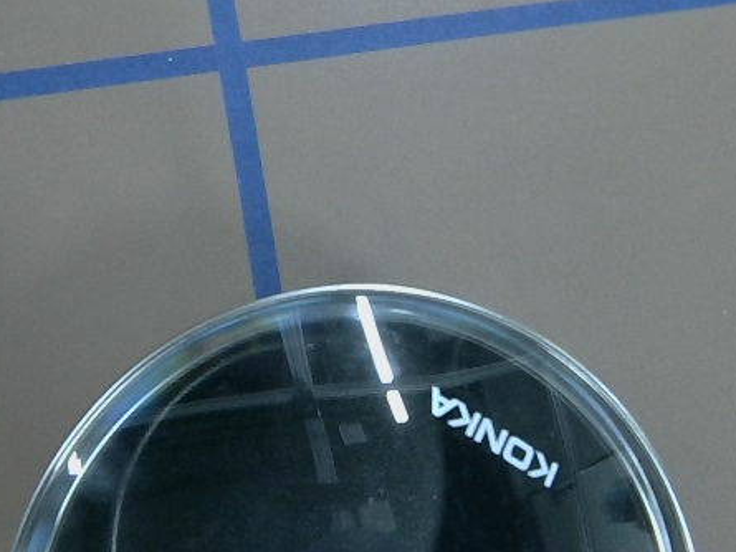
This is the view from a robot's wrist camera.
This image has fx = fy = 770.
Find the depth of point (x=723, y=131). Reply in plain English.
The camera is separated from point (x=723, y=131) by 12.3in.
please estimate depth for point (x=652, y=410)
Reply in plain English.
The camera sees point (x=652, y=410) at a depth of 11.8in.
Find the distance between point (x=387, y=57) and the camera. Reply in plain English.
Measured from the camera, point (x=387, y=57) is 11.6in away.
